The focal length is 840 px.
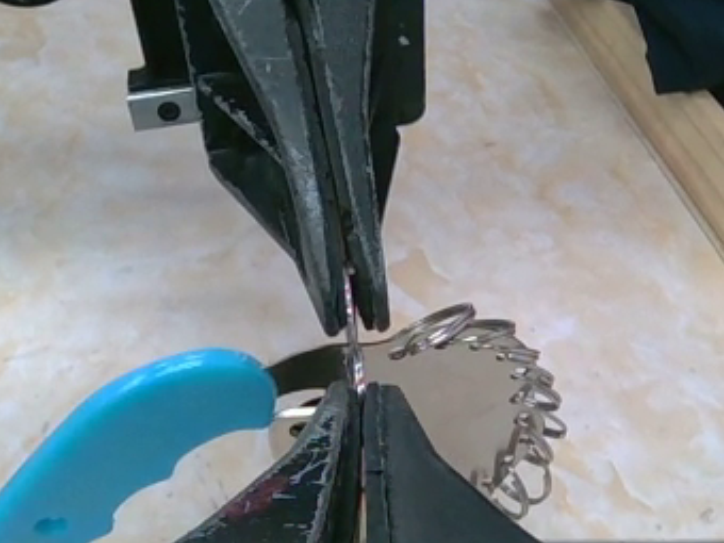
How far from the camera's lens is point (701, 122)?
0.487 meters

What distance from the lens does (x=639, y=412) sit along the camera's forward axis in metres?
0.381

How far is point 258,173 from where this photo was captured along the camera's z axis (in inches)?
8.19

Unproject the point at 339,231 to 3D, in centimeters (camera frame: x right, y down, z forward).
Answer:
(-0.4, -0.8, 16.6)

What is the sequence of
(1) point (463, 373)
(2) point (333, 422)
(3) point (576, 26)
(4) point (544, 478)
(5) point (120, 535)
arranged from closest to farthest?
(2) point (333, 422), (1) point (463, 373), (5) point (120, 535), (4) point (544, 478), (3) point (576, 26)

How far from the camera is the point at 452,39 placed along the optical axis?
2.033 ft

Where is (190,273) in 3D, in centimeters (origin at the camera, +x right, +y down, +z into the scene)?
(-8.3, 0.1, 41.2)

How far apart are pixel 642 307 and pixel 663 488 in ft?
0.364

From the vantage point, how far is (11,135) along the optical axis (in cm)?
47.6

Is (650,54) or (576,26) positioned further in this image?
(576,26)

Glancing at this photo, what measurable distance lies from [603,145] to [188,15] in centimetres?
39.8

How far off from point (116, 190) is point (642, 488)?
30.3 centimetres

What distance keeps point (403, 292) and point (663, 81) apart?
0.716ft

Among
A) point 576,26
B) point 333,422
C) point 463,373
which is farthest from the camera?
point 576,26

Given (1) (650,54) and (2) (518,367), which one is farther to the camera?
(1) (650,54)

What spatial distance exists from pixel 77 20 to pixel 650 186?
39.6cm

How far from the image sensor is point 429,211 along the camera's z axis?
46.9 cm

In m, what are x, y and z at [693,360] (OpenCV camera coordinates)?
(0.166, 0.045, 0.409)

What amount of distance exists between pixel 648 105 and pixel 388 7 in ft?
1.255

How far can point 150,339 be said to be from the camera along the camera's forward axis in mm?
379

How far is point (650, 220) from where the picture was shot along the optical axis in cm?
48.9

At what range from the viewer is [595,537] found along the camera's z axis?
13.02 inches
